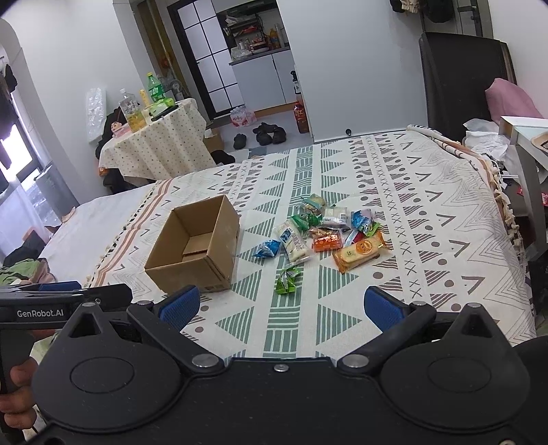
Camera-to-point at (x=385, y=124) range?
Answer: 164.7 cm.
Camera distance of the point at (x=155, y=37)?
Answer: 245.8 cm.
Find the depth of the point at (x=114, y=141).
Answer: 108.4 cm.
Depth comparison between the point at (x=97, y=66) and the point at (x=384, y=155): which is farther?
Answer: The point at (x=97, y=66).
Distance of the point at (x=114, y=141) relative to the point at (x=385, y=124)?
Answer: 174.9 cm.
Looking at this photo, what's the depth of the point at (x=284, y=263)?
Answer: 49.7 cm.
